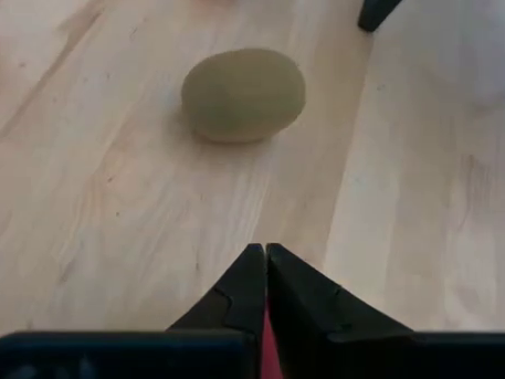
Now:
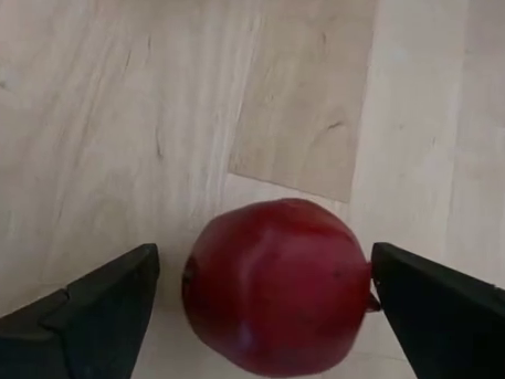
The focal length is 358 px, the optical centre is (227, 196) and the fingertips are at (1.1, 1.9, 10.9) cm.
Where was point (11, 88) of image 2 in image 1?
[122, 216]
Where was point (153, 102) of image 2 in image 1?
[197, 235]
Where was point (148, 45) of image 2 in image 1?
[200, 201]
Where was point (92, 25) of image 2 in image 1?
[171, 185]
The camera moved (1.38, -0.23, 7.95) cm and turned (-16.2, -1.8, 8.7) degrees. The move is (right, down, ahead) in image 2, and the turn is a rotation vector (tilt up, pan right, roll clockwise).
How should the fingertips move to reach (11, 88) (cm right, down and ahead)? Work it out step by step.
Same point in image 1: (122, 216)
Lens distortion: small
Corrected for the turn = (122, 216) rotated by (16.2, 1.8, -8.7) degrees = (129, 129)
Parallax in x = 129 - 11 = 118 px
Pixels from centre = 129 - 227 = -98 px
Depth = (focal length × move right - pixels from centre × move ahead) / parallax = (358 × 1.38 - (-98) × 7.95) / 118 = (494.04 - (-779.1)) / 118 = 1273.14 / 118 = 10.8 cm
Right of the camera = (x - centre x) × depth / focal length = (11 - 227) × 10.8 / 358 = -6.5 cm
Down from the camera = (y - centre y) × depth / focal length = (88 - 196) × 10.8 / 358 = -3.3 cm
Offset = (right, down, depth) - fingertips = (-6.5, -3.3, 10.8) - (1.1, 1.9, 10.9) = (-7.6, -5.2, -0.1) cm
Would closing now pinch that exact spot? no
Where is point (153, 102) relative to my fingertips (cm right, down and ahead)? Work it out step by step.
Same point in image 1: (197, 235)
Lens distortion: small
Corrected for the turn = (197, 235) rotated by (16.2, 1.8, -8.7) degrees = (207, 137)
Parallax in x = 207 - 153 = 54 px
Pixels from centre = 207 - 227 = -20 px
Depth = (focal length × move right - pixels from centre × move ahead) / parallax = (358 × 1.38 - (-20) × 7.95) / 54 = (494.04 - (-159)) / 54 = 653.04 / 54 = 12.1 cm
Right of the camera = (x - centre x) × depth / focal length = (153 - 227) × 12.1 / 358 = -2.5 cm
Down from the camera = (y - centre y) × depth / focal length = (102 - 196) × 12.1 / 358 = -3.2 cm
Offset = (right, down, depth) - fingertips = (-2.5, -3.2, 12.1) - (1.1, 1.9, 10.9) = (-3.6, -5.1, 1.2) cm
Would closing now pinch that exact spot? no
